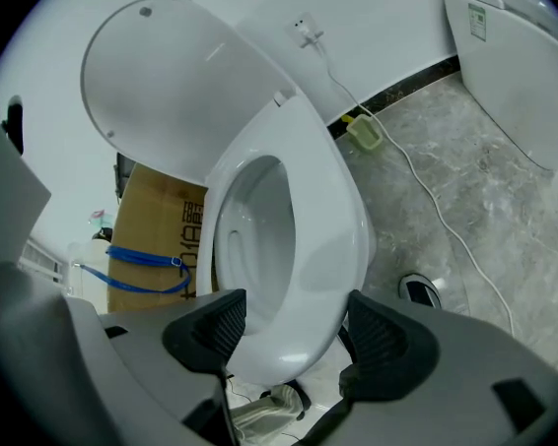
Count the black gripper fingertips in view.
There are two black gripper fingertips.

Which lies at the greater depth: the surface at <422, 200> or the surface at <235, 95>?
surface at <422, 200>

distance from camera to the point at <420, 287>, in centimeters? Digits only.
31.1

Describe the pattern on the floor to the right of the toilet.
The floor has a grey, marbled pattern with lighter streaks.

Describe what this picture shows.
A gripper with two black fingers is held over a white toilet with its lid raised, with a cardboard box and a blue strap on the left and a white cord running across a grey floor on the right.

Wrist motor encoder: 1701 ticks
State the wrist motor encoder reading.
The wrist motor encoder reads 1701 ticks.

